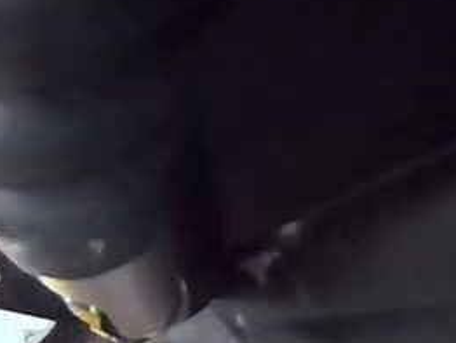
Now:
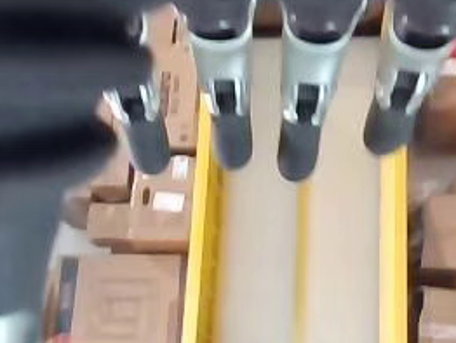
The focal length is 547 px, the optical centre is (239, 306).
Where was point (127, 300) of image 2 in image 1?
hidden
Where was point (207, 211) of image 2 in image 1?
hidden
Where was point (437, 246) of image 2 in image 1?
out of view
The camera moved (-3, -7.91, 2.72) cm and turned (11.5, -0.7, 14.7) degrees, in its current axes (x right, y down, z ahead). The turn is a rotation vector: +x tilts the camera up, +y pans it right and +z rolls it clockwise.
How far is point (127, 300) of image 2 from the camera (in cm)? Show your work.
Match in image 1: hidden, so can't triangulate
Estimated depth ~ 200.9 cm
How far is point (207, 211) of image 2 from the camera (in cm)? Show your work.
Match in image 1: hidden, so can't triangulate
Estimated depth ~ 202.5 cm
